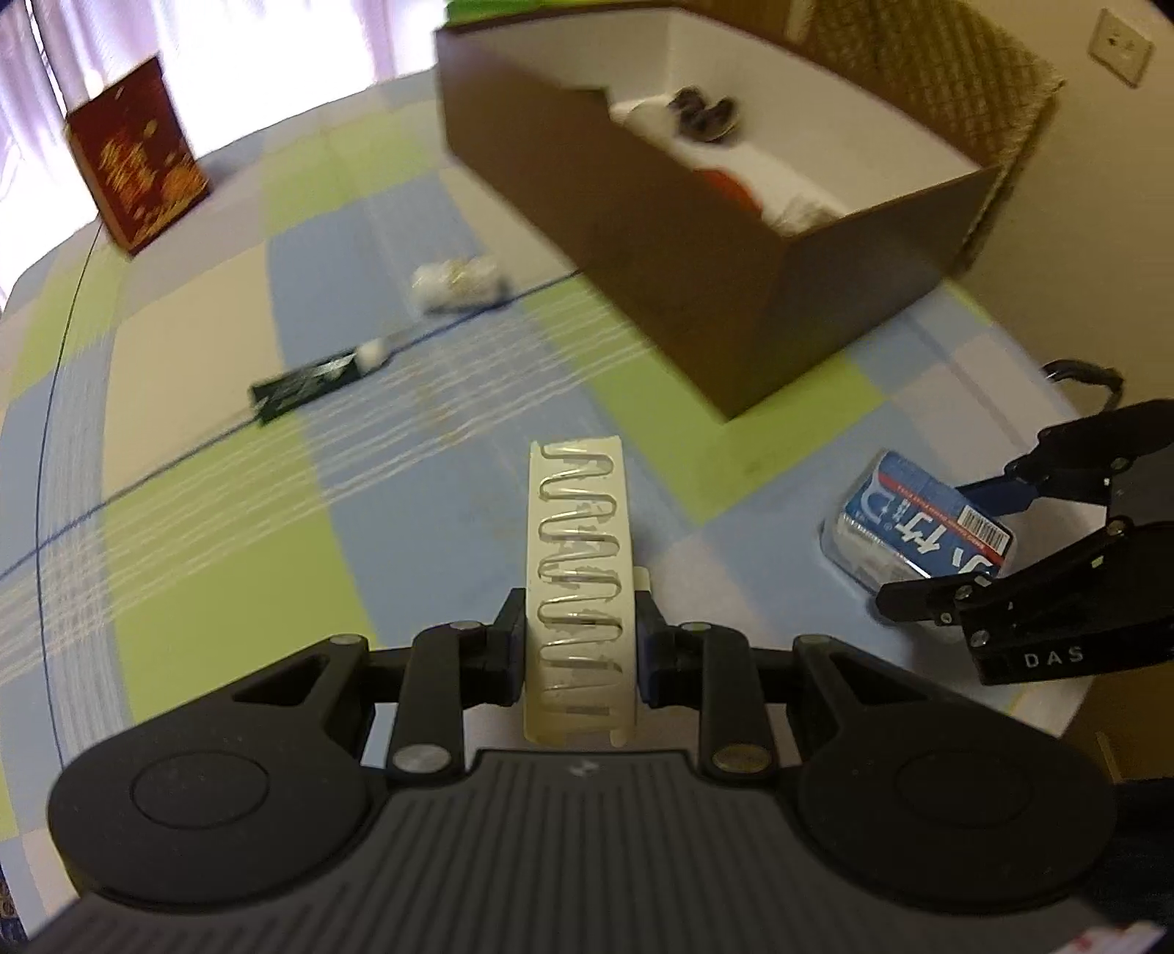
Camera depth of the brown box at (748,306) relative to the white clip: farther.
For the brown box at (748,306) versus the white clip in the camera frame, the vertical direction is up.
